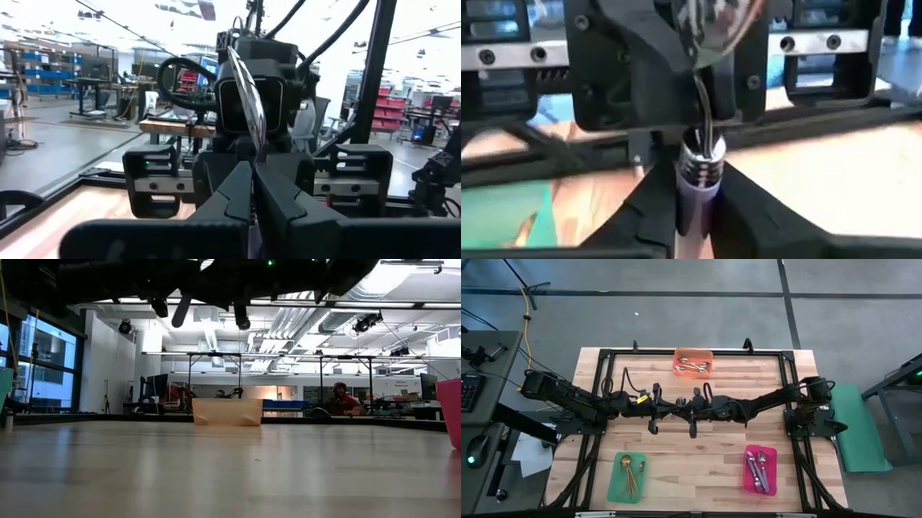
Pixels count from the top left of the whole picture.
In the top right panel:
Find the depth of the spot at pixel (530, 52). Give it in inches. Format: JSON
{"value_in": 5.1}

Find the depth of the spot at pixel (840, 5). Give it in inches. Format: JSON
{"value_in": 6.1}

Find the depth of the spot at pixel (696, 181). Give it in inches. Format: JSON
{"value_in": 3.4}

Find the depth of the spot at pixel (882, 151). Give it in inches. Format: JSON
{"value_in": 19.2}

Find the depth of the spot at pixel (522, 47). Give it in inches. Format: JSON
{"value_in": 5.0}

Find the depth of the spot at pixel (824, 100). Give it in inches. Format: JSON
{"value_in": 6.2}

